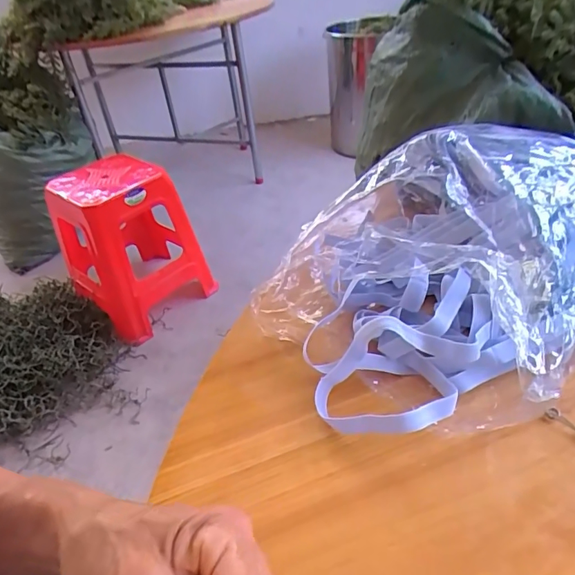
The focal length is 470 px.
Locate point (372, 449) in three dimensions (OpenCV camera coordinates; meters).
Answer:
(0.051, 0.097, 0.282)

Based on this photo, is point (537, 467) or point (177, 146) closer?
point (537, 467)

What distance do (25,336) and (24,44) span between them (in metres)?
1.18

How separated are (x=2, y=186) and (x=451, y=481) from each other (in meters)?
2.03

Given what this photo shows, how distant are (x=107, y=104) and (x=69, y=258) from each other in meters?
1.40

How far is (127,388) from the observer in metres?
1.34

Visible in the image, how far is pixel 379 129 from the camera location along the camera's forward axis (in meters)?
0.75

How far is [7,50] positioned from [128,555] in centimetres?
222.7

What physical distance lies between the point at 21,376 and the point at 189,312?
0.53 m

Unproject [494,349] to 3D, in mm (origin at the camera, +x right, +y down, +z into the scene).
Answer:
(130, 39, 295)

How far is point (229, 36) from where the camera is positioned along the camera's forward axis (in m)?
2.51

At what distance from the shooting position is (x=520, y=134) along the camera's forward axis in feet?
1.39

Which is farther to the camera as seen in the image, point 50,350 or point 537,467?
point 50,350

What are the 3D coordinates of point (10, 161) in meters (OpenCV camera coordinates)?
(-1.052, -0.478, 1.781)

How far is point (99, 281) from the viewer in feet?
4.76

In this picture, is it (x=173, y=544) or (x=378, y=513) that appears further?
(x=378, y=513)

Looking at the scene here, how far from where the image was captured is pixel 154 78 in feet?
7.94

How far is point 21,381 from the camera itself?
128.4 cm

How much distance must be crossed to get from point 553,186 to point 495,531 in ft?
0.76

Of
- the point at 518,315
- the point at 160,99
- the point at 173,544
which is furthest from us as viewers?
the point at 160,99

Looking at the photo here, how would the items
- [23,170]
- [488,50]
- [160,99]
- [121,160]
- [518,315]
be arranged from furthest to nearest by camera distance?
[160,99]
[23,170]
[121,160]
[488,50]
[518,315]

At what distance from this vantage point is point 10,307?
60.12 inches

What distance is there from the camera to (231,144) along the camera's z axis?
8.641 feet
